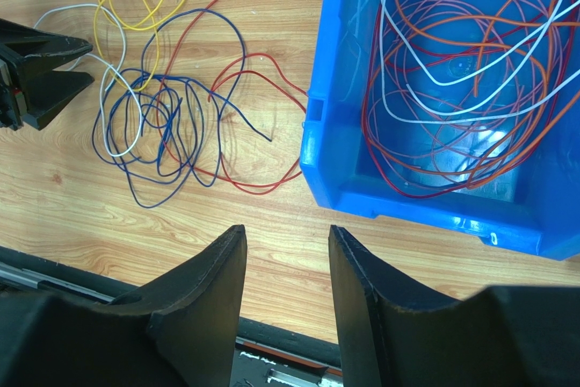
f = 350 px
axial distance tip to the blue plastic bin at pixel column 562, row 207 = 32 millimetres
the blue plastic bin at pixel column 562, row 207 horizontal side vs hand = right
